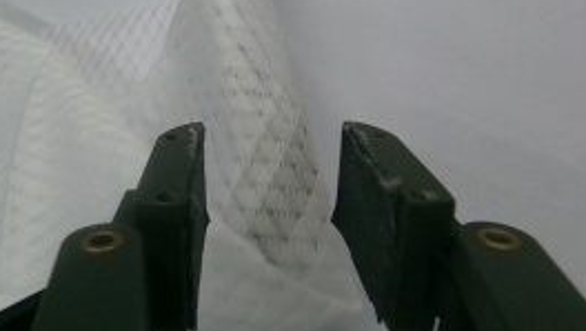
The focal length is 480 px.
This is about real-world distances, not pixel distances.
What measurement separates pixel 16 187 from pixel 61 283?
14.1cm

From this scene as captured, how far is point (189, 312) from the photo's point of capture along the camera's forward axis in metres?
0.08

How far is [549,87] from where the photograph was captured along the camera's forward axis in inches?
6.22

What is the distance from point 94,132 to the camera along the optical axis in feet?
0.59

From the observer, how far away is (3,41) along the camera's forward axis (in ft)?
0.69

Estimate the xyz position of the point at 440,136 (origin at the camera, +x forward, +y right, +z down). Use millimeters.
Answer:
(159, 47, -9)

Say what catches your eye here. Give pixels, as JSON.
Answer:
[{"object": "cloth", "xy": [249, 105]}]

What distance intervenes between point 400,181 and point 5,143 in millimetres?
176

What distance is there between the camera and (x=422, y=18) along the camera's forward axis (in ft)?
0.58

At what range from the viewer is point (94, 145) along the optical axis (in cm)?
17.8

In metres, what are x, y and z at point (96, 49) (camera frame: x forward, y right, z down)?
(0.203, -0.086, -0.051)

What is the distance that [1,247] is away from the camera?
0.17 metres

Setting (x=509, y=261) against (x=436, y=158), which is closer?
(x=509, y=261)

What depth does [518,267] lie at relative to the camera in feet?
0.23

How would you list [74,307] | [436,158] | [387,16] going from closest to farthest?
[74,307] < [436,158] < [387,16]

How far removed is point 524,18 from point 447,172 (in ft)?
0.20

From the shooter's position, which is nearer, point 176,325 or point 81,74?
point 176,325

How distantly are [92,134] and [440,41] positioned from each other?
0.13m
